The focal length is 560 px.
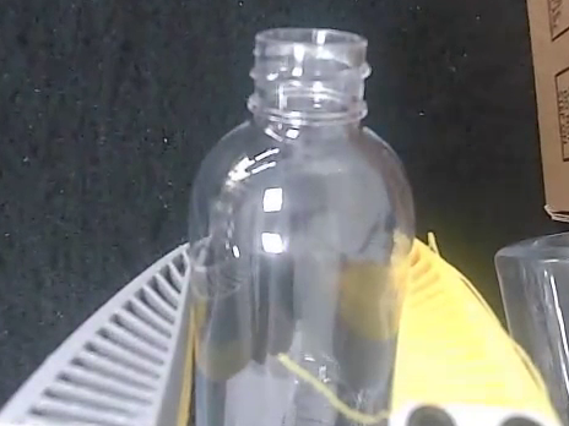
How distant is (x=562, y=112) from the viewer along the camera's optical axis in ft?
0.46

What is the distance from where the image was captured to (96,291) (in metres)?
0.17

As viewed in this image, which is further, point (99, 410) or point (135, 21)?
point (135, 21)

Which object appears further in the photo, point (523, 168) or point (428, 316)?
point (523, 168)

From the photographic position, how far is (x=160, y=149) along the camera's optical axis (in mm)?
170

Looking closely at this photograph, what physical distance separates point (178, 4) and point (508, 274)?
12.7 centimetres

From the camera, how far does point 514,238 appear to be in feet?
0.53

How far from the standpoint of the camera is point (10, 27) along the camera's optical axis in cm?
17.4

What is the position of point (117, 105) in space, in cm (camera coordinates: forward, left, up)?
(17.1, 5.2, 3.3)

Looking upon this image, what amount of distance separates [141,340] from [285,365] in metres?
0.03

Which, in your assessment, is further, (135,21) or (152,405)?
(135,21)

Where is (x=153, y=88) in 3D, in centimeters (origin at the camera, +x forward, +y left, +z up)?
(17.0, 4.0, 3.8)

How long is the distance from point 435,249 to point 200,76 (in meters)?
0.09

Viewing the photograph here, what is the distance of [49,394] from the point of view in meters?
0.09

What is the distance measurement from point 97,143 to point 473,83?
0.376 ft

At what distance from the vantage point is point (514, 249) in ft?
0.52

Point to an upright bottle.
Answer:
[302, 170]

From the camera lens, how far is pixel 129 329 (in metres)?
0.10
